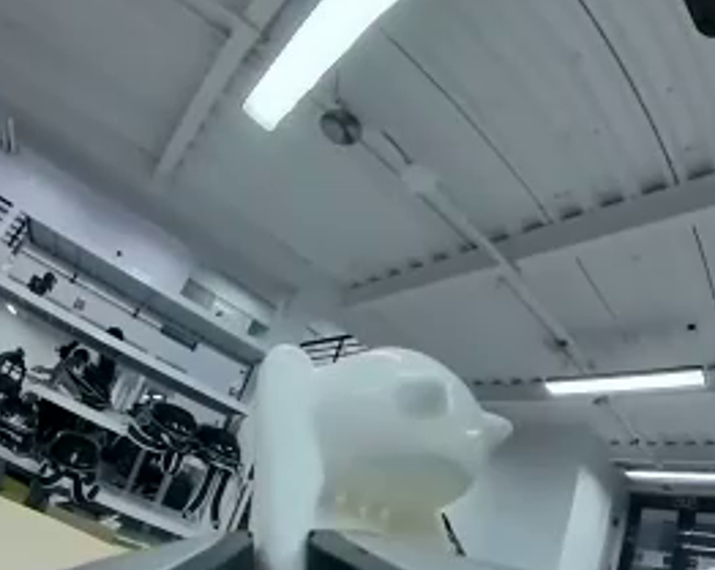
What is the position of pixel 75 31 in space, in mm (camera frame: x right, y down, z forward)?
(-1647, -1641, 2004)

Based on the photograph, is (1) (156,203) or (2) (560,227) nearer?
(2) (560,227)

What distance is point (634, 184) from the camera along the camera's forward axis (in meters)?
2.02

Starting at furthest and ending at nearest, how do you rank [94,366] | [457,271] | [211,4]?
[457,271] > [94,366] > [211,4]

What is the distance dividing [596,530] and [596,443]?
118.6 centimetres

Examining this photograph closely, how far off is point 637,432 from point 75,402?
5.68m

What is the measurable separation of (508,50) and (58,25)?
253.5 centimetres

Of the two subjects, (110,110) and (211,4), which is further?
(110,110)

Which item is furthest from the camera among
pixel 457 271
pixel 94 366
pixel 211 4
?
pixel 457 271

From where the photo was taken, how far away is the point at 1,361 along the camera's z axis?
53.39 inches

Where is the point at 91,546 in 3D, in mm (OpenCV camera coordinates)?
(-587, 589, 689)

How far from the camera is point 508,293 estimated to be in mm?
3124

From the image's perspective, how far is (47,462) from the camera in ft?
5.22

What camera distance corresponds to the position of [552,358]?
3718 mm

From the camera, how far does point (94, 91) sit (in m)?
2.43

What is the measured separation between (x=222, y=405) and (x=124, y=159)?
6.547 ft

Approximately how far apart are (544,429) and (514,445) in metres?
0.43

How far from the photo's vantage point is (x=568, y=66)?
65.25 inches

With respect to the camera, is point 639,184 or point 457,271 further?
point 457,271

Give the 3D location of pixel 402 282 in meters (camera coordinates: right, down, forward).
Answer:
(0.359, -0.025, 3.318)

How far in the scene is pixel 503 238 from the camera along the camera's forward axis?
2691 mm

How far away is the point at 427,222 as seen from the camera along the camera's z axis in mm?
2800

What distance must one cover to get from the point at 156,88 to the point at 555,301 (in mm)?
3117
